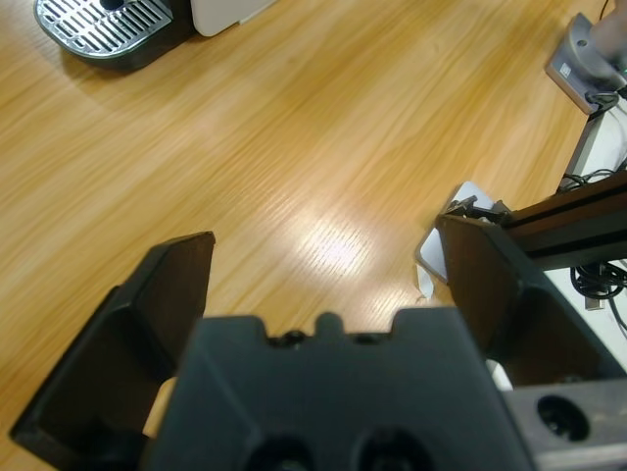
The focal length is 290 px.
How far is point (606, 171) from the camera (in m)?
0.398
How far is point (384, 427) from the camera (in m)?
0.041
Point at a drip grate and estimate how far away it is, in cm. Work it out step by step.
Pixel: (104, 25)
Edges: (43, 28), (161, 28)
Size in pixels = 161 - 43 = 118 px
Real size: about 8.3 cm
Distance = focal length * real size / size in pixels = 290 * 8.3 / 118 = 20.4 cm
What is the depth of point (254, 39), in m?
0.275
